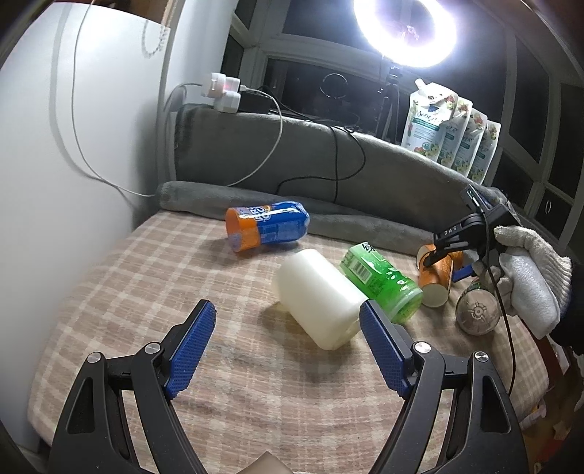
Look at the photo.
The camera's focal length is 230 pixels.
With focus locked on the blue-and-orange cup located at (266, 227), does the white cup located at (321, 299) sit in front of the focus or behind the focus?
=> in front of the focus
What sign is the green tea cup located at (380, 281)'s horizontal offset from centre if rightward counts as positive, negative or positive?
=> positive
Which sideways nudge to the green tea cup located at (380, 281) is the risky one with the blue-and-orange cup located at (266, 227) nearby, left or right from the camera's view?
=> left
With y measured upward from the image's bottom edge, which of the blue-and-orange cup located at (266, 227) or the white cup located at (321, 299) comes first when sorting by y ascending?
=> the white cup
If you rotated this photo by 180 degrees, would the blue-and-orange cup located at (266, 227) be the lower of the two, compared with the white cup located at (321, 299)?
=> yes
